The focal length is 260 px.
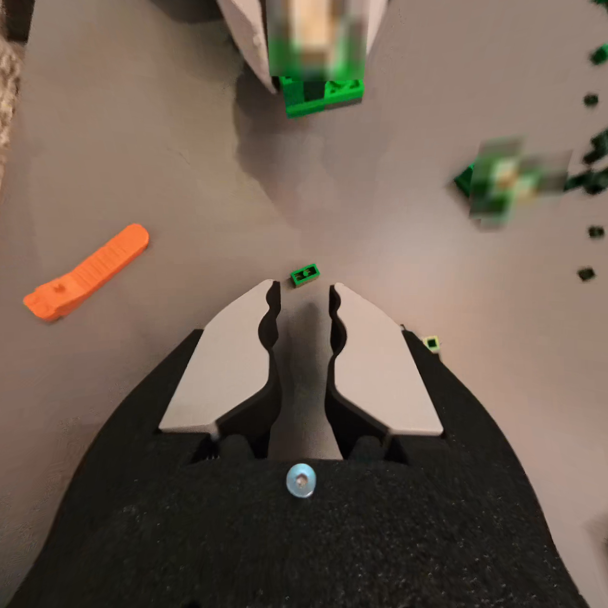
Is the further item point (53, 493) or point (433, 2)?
point (433, 2)

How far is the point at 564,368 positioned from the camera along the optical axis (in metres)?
0.169

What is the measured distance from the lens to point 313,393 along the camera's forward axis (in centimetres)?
15.5

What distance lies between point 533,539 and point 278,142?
0.209m

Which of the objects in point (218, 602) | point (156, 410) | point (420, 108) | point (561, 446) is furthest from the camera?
point (420, 108)

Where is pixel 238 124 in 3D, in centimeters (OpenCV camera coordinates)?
(-4.5, -12.3, 17.5)

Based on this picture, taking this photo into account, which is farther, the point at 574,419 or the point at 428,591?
the point at 574,419

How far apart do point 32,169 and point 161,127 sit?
0.082 metres

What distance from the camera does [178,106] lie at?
17.3cm

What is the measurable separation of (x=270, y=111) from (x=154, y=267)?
0.435 feet

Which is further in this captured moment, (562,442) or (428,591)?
(562,442)

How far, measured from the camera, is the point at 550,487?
0.517 ft

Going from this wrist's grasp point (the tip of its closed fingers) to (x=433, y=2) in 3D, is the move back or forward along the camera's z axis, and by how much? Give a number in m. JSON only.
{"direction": "forward", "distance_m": 0.058}

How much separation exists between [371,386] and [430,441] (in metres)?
0.019

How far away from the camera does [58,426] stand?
14.0cm

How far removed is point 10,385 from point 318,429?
0.570 feet

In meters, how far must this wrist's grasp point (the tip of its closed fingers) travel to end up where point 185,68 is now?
0.178

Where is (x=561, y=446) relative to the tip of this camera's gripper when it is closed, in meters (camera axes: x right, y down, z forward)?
(0.163, 0.100, 0.019)

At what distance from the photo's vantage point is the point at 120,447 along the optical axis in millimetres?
58

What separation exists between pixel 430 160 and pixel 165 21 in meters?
0.212

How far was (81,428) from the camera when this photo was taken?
0.141 metres

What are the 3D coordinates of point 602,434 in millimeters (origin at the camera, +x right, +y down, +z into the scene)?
(193, 84, 165)

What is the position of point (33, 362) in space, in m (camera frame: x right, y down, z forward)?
(-0.152, 0.033, 0.144)

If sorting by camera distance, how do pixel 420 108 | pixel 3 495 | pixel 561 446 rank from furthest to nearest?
1. pixel 420 108
2. pixel 561 446
3. pixel 3 495

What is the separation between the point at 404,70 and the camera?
0.627 feet

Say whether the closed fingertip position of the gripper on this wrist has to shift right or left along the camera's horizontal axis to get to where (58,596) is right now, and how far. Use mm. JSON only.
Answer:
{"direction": "left", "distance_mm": 36}

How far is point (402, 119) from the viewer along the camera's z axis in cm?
18.5
